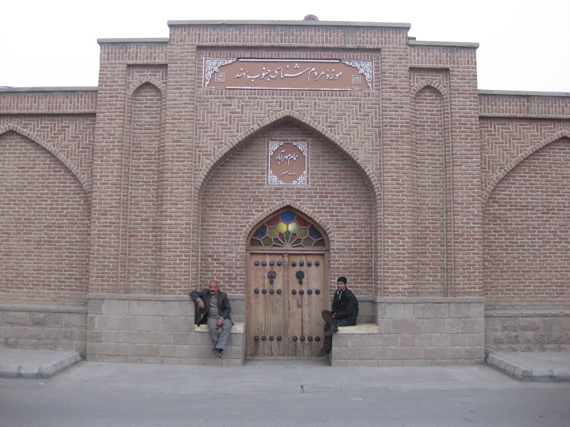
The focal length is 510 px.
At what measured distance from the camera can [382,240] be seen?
8312 millimetres

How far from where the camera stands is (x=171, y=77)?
27.9ft

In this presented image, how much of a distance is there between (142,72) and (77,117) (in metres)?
1.44

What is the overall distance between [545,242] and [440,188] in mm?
2227

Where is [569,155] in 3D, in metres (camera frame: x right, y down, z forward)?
(5.12, -1.04, 9.16)

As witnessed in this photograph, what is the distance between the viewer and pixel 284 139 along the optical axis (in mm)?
8836

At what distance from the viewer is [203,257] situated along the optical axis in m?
8.65

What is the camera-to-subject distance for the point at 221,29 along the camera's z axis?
864cm

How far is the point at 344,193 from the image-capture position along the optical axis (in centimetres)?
880

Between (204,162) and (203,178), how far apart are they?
0.26 meters

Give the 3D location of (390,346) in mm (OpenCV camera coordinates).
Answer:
(1680, 2123, 8102)

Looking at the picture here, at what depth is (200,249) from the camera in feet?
28.4

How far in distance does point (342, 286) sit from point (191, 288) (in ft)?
8.03

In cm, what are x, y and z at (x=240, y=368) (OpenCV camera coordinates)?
(-70, 241, 791)

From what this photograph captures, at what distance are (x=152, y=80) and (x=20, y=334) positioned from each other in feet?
15.9

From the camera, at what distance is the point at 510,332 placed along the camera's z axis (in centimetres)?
857

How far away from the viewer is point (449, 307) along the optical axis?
824 centimetres

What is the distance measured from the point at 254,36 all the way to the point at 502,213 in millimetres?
5298
